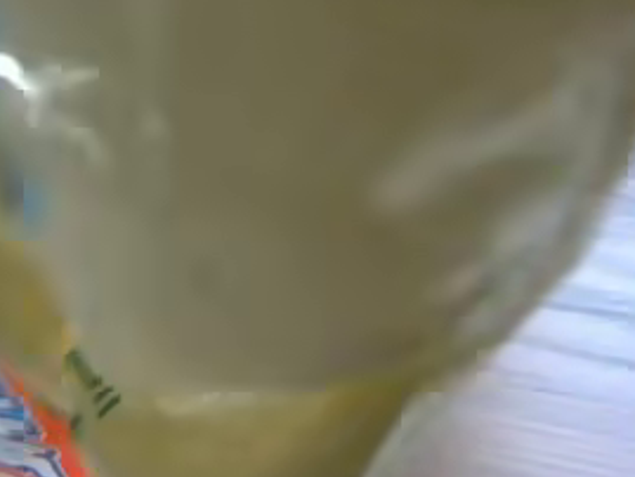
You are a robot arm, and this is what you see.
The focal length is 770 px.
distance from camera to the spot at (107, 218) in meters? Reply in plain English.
The spot at (107, 218) sits about 0.132 metres away.
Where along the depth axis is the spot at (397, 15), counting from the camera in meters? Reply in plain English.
Close to 0.106 metres.
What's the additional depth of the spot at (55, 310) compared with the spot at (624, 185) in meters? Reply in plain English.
Depth difference is 0.022 metres.
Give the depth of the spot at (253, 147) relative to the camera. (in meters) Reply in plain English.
0.121 metres, roughly.
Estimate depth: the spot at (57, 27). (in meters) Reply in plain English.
About 0.111 metres from the camera.
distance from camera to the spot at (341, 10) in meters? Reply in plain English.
0.106 metres from the camera.
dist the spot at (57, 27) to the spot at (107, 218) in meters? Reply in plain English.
Roughly 0.036 metres in a straight line.
